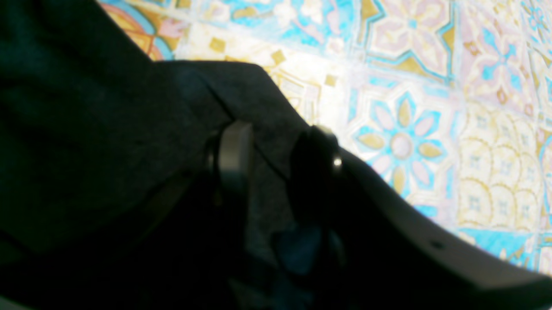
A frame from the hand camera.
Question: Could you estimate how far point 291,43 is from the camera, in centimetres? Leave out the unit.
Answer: 13.6

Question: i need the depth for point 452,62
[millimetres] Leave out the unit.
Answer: 170

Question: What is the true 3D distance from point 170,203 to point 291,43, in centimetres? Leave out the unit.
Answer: 11.1

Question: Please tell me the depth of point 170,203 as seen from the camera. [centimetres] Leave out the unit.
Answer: 6.8

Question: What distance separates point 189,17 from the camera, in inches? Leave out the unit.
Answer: 4.9

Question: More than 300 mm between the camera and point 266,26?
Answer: no

